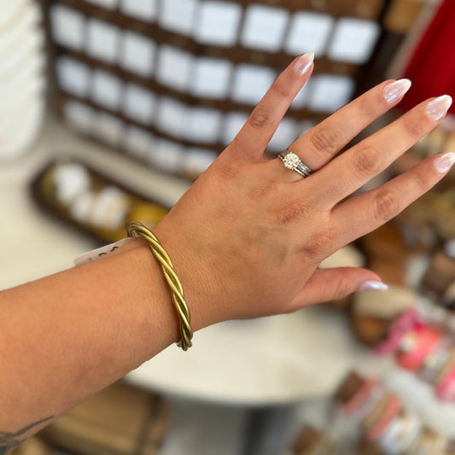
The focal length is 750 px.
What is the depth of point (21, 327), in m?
0.344
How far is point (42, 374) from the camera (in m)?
0.345
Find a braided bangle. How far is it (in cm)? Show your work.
Pixel: (169, 277)
Opposite edges: (140, 223), (191, 344)
Apparent size = sqrt((191 - 140)**2 + (344 - 223)**2) = 131 px
Physical size ~ 6.5 cm
Distance from the camera = focal length * physical size / apparent size = 750 * 6.5 / 131 = 37.2 cm
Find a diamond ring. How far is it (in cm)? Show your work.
Pixel: (294, 163)
Opposite edges: (280, 153), (309, 174)
Apparent size = sqrt((309 - 280)**2 + (174 - 153)**2) = 36 px
Physical size ~ 1.9 cm
Distance from the camera = focal length * physical size / apparent size = 750 * 1.9 / 36 = 39.6 cm
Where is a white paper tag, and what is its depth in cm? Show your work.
Pixel: (101, 252)
Opposite edges: (74, 263), (132, 238)
Apparent size = sqrt((132 - 74)**2 + (263 - 238)**2) = 63 px
Physical size ~ 3.3 cm
Distance from the camera = focal length * physical size / apparent size = 750 * 3.3 / 63 = 39.3 cm
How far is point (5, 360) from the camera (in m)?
0.338
